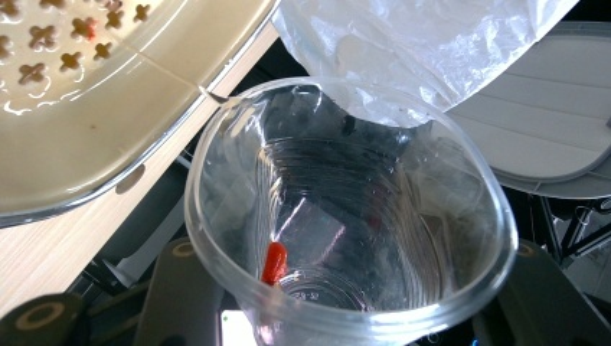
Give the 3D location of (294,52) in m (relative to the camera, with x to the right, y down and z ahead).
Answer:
(-0.009, -0.108, 0.281)

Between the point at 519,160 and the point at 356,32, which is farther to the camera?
the point at 519,160

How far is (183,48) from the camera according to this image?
12.1 centimetres

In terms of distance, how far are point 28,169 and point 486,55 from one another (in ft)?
0.729

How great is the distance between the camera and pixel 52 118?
9.8 cm

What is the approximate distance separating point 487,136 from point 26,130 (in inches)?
14.01

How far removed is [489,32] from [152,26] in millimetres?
174

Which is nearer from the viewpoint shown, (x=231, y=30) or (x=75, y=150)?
(x=75, y=150)

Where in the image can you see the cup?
(346,209)

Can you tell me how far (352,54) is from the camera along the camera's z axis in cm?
23.6

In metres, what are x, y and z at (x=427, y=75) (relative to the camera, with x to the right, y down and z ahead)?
(0.084, -0.067, 0.215)

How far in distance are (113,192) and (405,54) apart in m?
0.380

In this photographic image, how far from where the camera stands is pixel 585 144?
283 mm

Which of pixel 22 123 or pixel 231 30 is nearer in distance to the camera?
pixel 22 123

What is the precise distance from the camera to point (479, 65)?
0.192 m

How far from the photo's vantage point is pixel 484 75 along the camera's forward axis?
0.641ft

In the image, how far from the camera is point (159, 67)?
0.387 feet

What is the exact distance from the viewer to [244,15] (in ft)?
0.415
